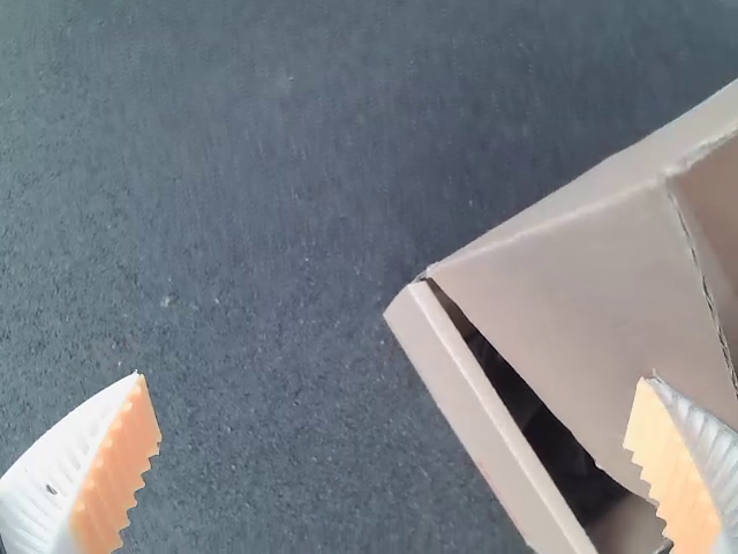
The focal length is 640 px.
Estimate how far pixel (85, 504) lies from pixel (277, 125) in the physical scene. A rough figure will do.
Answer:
Around 236 millimeters
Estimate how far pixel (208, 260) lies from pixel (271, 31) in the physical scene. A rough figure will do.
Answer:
Around 127 millimeters
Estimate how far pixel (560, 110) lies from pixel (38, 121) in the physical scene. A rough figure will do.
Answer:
Around 282 millimeters
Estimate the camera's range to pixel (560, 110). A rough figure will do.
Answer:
Around 313 millimeters
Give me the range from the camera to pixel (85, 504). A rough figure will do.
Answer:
Around 88 millimeters
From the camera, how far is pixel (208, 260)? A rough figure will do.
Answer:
Around 277 millimeters
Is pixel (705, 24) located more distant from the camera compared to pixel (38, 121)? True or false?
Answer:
True
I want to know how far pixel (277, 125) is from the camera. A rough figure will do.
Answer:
Around 294 millimeters
